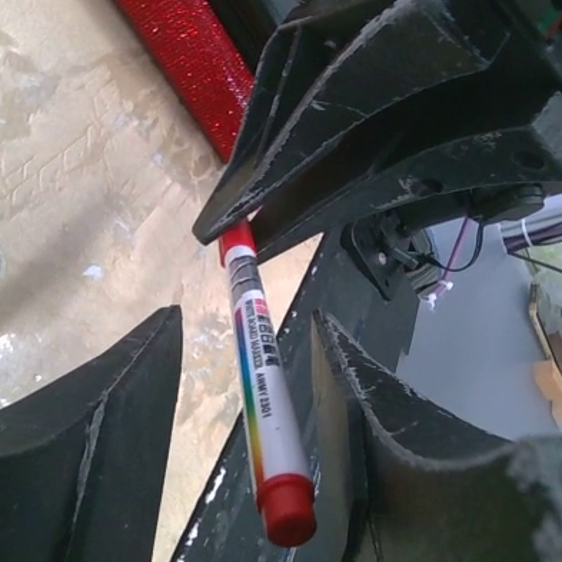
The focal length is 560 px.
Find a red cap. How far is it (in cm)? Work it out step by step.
Location: (285, 495)
Opposite edges: (284, 475), (288, 546)
Apparent span = √((288 - 284)² + (546 - 475)²) = 71 px
Actual span ≈ 1.1 cm
Distance from the camera = focal length × actual span / apparent span = 560 × 1.1 / 71 = 8.7 cm
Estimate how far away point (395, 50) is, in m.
0.12
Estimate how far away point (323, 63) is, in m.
0.17
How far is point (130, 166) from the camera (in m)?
0.27
